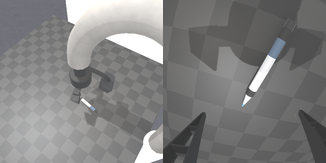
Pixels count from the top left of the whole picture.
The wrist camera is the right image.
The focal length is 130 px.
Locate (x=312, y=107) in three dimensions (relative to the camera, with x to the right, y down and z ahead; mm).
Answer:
(112, 42, 182)

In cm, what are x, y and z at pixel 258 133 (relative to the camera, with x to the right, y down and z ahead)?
(2.4, 9.1, 20.5)

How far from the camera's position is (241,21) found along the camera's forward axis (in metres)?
0.126

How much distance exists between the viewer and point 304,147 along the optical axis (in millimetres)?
238

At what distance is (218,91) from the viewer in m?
0.165

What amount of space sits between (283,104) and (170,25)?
18.7 centimetres

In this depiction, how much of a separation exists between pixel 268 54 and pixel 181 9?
11.5 cm

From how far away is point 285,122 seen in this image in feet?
0.638

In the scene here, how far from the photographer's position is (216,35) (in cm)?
13.3

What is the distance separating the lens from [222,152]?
9.15 inches

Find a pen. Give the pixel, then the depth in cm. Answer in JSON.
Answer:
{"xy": [270, 59], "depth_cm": 13.6}

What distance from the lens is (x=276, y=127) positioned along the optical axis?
20.0cm

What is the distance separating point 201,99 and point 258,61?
0.312ft

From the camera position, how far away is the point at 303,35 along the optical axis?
0.133 m
